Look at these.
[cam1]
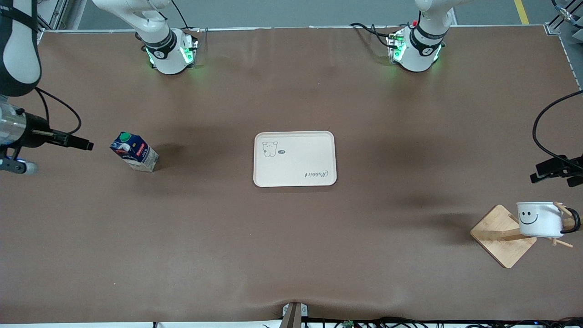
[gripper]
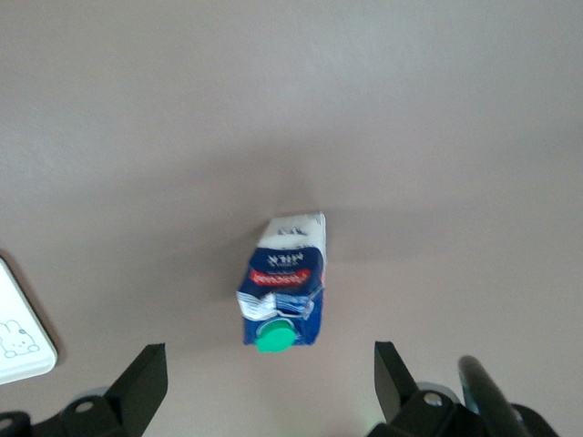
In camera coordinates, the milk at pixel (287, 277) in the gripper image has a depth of 32.2 cm.
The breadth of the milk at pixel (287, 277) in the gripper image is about 7.4 cm.
